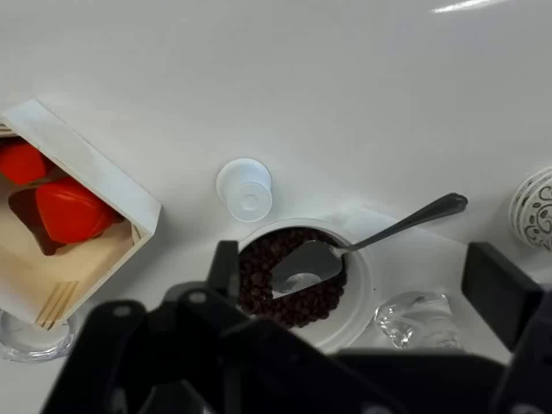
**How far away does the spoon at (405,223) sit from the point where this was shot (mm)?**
In camera coordinates, the spoon at (405,223) has a depth of 345 millimeters.

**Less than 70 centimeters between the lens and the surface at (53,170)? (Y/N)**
Y

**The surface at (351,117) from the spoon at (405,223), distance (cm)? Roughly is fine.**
The direct distance between the surface at (351,117) and the spoon at (405,223) works out to 11 centimeters.

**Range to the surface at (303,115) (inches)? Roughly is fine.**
Seen from the camera, the surface at (303,115) lies at a depth of 15 inches.

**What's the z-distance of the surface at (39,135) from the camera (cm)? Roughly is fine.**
The surface at (39,135) appears at a camera distance of 30 centimeters.

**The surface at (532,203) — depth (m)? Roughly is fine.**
In this image, the depth of the surface at (532,203) is roughly 0.42 meters.

